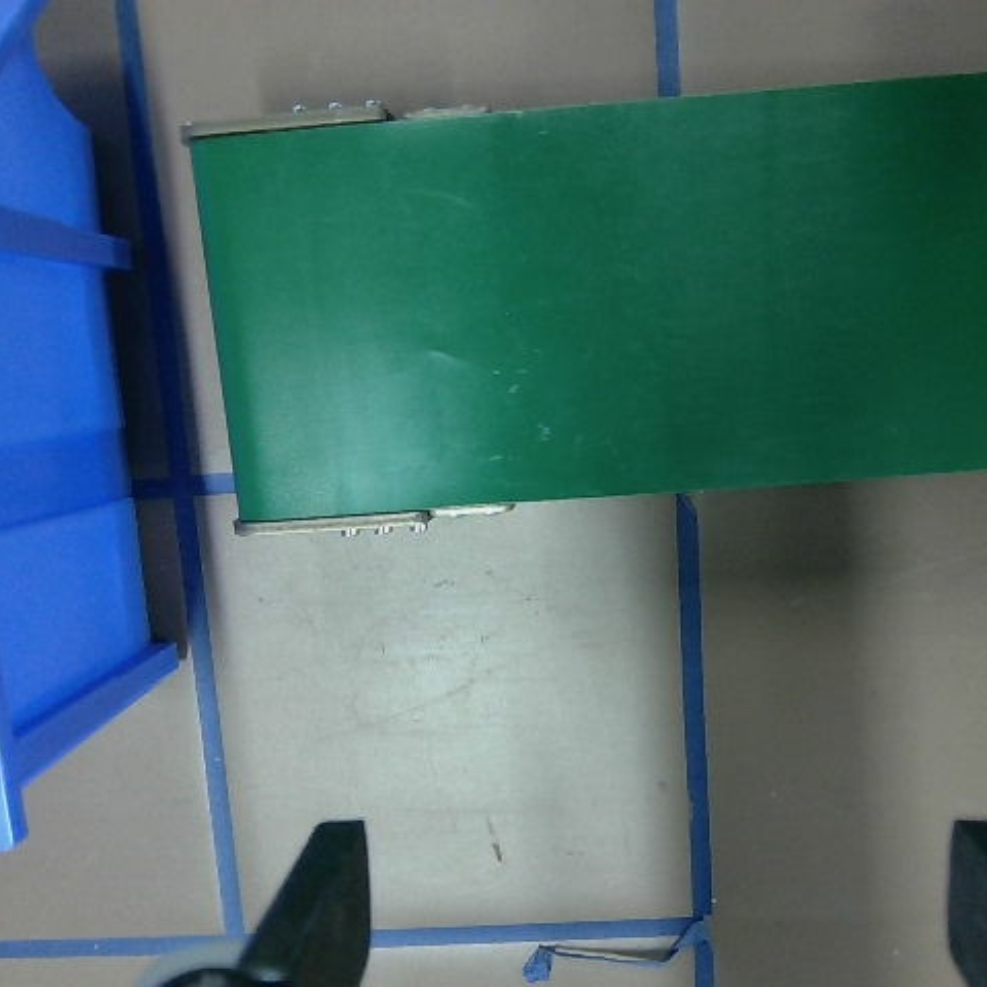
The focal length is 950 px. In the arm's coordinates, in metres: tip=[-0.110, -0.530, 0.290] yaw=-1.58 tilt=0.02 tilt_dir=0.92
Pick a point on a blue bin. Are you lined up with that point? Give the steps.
Blue bin: at (42, 652)
Where the gripper would land: (635, 554)
Gap right in the image ≈ -0.235 m
Gap up in the image ≈ -0.019 m
Image right, in the arm's axes = (cos(yaw), sin(yaw)) = (cos(-1.58), sin(-1.58)) = (-0.009, -1.000)
Image up, in the arm's axes = (-sin(yaw), cos(yaw)) = (1.000, -0.009)
Move = gap right × image right + gap up × image up = -0.235 × (-0.009, -1.000) + (-0.019) × (1.000, -0.009) = (-0.017, 0.235) m
New position = tip + move = (-0.110, -0.530) + (-0.017, 0.235) = (-0.127, -0.295) m
Distance to move = √((-0.017)² + 0.235²) = 0.236 m
Lined up (within 0.02 m)? 0.236 ≥ 0.02, so no
